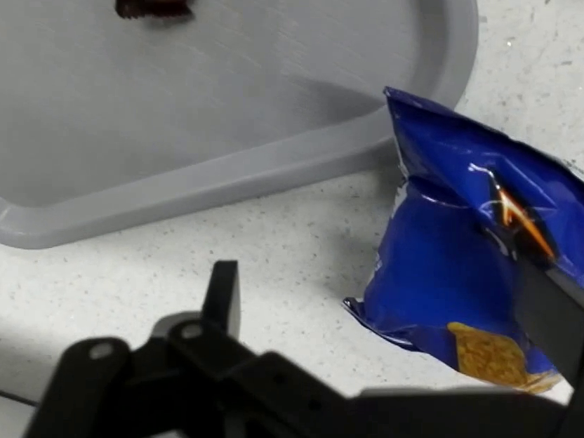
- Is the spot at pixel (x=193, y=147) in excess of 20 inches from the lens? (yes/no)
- No.
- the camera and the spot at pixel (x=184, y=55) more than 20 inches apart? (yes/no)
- No.
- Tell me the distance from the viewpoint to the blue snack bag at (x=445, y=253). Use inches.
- About 8.3 inches.
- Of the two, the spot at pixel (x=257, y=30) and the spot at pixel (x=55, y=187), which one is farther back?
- The spot at pixel (x=55, y=187).
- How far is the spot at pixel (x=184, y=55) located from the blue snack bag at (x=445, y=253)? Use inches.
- About 5.8 inches.
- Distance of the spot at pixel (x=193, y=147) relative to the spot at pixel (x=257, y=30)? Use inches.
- About 2.7 inches.
